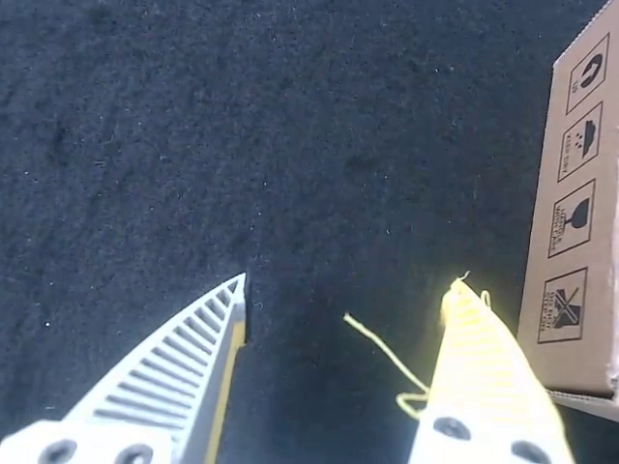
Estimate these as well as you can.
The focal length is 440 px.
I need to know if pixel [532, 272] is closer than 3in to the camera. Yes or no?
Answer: No.
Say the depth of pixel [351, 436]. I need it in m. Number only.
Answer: 0.153
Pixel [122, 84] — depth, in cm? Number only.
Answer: 19.4
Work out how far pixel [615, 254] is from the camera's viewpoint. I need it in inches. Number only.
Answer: 5.0
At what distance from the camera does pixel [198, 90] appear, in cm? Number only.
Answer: 19.5
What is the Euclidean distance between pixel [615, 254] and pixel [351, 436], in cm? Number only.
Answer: 10.1
